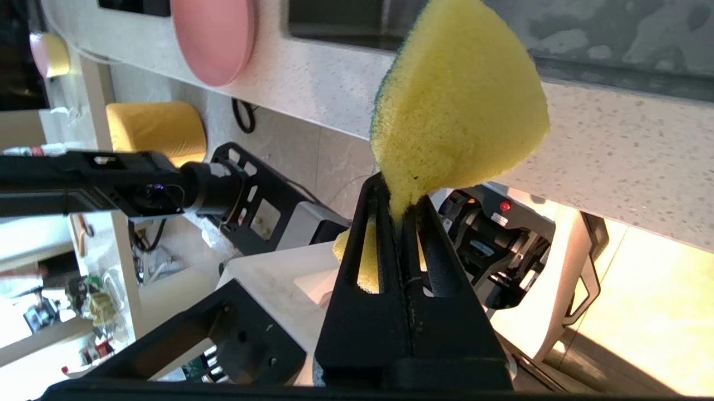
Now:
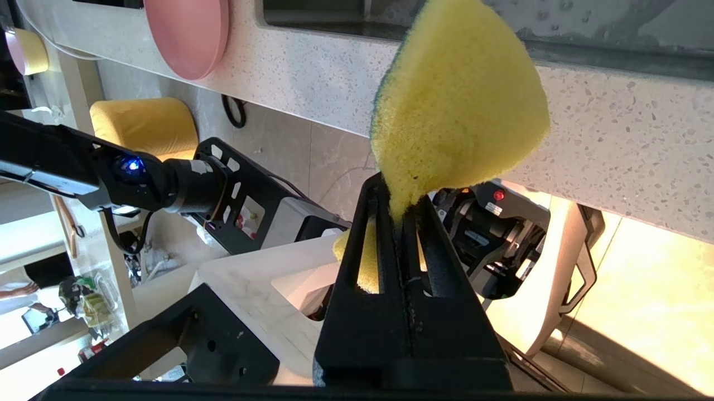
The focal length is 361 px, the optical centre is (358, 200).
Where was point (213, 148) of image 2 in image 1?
[231, 153]
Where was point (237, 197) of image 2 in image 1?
[253, 201]
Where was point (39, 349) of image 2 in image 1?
[39, 348]
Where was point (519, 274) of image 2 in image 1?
[523, 285]
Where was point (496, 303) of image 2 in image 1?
[499, 313]
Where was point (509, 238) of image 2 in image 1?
[513, 249]
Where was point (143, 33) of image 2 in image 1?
[167, 40]
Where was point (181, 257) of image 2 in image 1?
[183, 259]
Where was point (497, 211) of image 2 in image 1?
[503, 222]
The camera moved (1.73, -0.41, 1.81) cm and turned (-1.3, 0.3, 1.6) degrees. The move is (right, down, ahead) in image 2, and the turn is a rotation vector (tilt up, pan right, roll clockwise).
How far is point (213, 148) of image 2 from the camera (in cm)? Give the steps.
Match in image 1: (231, 153)
Lens distortion: small
Corrected for the turn = (231, 153) rotated by (1.3, -0.3, -1.6) degrees = (227, 148)
Parallax in x = 227 − 213 = 14 px
Pixels from centre = 227 − 358 = -131 px
Depth = (focal length × move right − pixels from centre × move ahead) / parallax = (361 × 1.73 − (-131) × 1.81) / 14 = (624.53 − (-237.11)) / 14 = 861.64 / 14 = 61.5 cm
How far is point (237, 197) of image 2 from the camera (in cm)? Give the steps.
Match in image 1: (253, 201)
Lens distortion: small
Corrected for the turn = (253, 201) rotated by (1.3, -0.3, -1.6) degrees = (251, 196)
Parallax in x = 251 − 237 = 14 px
Pixels from centre = 251 − 358 = -107 px
Depth = (focal length × move right − pixels from centre × move ahead) / parallax = (361 × 1.73 − (-107) × 1.81) / 14 = (624.53 − (-193.67)) / 14 = 818.2 / 14 = 58.4 cm
